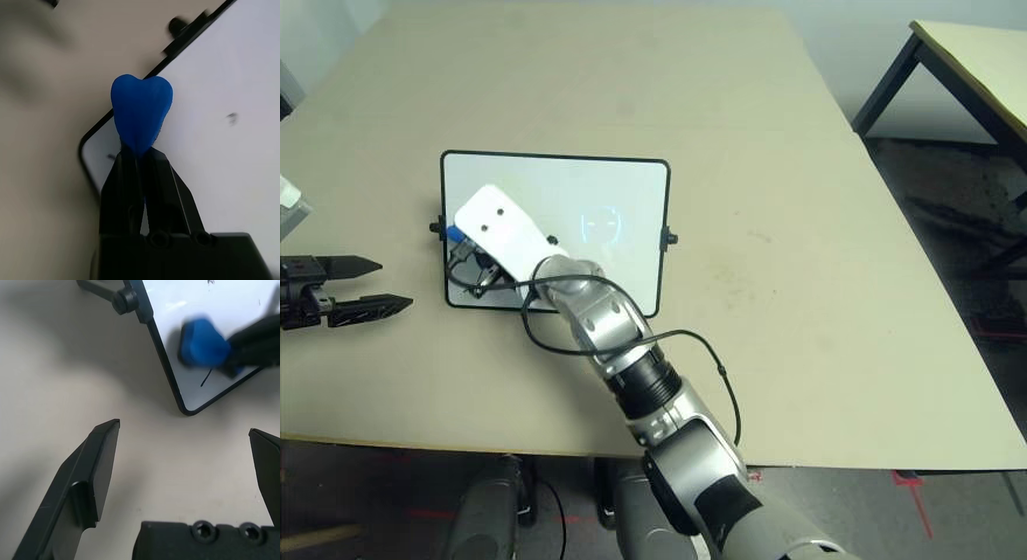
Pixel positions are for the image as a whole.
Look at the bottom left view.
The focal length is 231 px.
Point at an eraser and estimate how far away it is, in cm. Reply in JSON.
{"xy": [203, 343], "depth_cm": 17.7}
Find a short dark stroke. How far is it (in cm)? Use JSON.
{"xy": [206, 380], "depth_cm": 19.9}
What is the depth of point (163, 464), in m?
0.198
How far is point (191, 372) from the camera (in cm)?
18.8
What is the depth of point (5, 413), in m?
0.195
